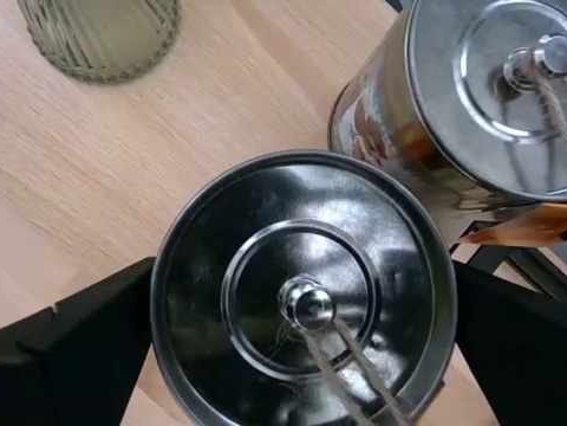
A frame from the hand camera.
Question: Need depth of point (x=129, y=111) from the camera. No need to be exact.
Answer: That's 17 centimeters.

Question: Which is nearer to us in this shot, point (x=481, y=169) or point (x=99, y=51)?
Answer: Point (x=481, y=169), it seems.

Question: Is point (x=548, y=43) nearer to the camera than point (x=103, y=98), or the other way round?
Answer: Point (x=548, y=43) is the nearer one.

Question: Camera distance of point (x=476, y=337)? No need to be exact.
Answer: That's 9 centimeters.

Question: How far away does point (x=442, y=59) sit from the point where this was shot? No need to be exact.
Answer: 10 centimeters from the camera.

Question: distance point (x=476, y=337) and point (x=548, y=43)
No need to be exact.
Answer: Looks like 7 centimeters.

